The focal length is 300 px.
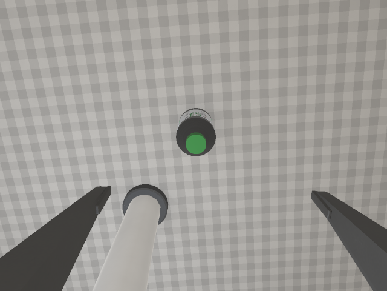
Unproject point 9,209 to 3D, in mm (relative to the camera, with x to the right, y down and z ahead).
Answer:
(-377, 131, 614)

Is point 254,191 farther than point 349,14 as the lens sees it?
Yes

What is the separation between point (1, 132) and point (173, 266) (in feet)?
1.436

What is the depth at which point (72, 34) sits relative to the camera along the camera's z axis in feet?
1.692

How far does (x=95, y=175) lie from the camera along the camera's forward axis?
1.942ft

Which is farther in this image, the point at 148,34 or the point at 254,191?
the point at 254,191

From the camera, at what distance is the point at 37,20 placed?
0.509 meters

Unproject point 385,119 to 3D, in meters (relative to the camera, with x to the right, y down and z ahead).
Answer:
(0.357, -0.048, 0.557)

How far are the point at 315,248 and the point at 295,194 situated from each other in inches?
5.46

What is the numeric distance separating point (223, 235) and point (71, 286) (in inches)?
14.26

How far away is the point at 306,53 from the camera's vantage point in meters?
0.524

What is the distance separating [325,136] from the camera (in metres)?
0.567

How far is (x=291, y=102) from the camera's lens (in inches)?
21.59

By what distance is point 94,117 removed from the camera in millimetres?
558

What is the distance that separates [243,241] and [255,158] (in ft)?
0.618

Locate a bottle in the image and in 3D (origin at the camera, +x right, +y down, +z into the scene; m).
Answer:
[195, 132], at (0.003, -0.019, 0.446)

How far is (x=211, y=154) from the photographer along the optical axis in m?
0.578

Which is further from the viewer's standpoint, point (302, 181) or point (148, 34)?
point (302, 181)
